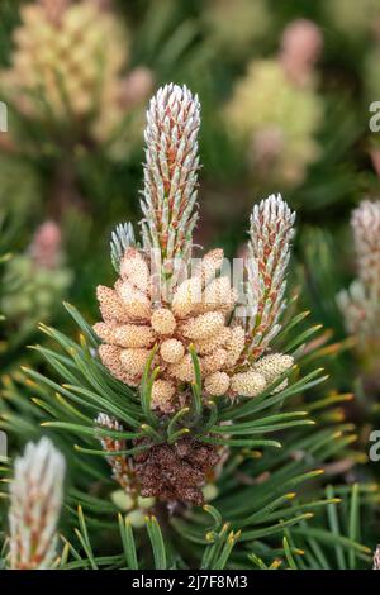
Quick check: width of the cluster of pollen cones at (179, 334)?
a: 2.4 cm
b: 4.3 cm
b: 4.3 cm
